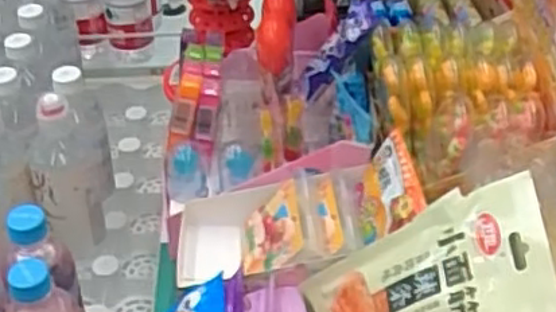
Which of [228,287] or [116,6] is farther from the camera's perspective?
[116,6]

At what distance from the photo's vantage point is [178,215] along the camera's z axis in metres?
0.661

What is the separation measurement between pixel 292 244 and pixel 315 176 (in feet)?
0.234

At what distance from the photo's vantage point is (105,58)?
105.9 cm

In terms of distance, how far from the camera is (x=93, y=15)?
1011mm

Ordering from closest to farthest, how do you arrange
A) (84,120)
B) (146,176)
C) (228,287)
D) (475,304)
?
(475,304)
(228,287)
(84,120)
(146,176)

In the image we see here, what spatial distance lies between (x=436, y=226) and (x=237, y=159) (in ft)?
0.686

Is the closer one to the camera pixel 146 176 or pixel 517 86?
pixel 517 86

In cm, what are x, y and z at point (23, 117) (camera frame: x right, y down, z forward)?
(-26.7, -4.0, 83.5)

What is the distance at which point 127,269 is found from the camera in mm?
879

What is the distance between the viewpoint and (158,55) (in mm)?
1038

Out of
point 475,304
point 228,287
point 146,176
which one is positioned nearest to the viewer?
point 475,304

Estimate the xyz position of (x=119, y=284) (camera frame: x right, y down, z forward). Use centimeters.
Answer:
(-16.7, 13.5, 84.0)

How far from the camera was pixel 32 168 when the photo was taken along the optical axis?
76.1 cm

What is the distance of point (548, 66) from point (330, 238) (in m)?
0.207

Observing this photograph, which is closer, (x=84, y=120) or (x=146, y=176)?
(x=84, y=120)

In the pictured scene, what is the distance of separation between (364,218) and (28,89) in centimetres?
42.6

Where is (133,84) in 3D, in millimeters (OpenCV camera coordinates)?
(-189, -94, 1049)

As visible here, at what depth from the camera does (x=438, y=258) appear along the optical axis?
501mm

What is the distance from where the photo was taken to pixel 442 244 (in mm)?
503

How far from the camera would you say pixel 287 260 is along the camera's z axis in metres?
0.577

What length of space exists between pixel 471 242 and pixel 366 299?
0.266 ft

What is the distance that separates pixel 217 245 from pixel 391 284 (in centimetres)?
19.0
